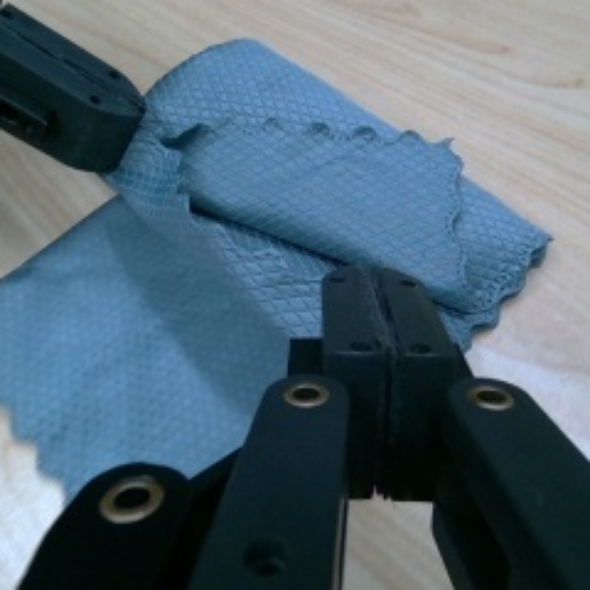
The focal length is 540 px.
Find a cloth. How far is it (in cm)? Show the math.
Position in the image: (124, 340)
Edges: (66, 488), (392, 130)
Apparent size = sqrt((392 - 66)**2 + (488 - 130)**2) = 484 px
True size ~ 13.2 cm
Depth = focal length * true size / apparent size = 540 * 13.2 / 484 = 14.7 cm
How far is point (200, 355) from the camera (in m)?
0.153
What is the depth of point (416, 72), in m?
0.213
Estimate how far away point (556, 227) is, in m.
0.168
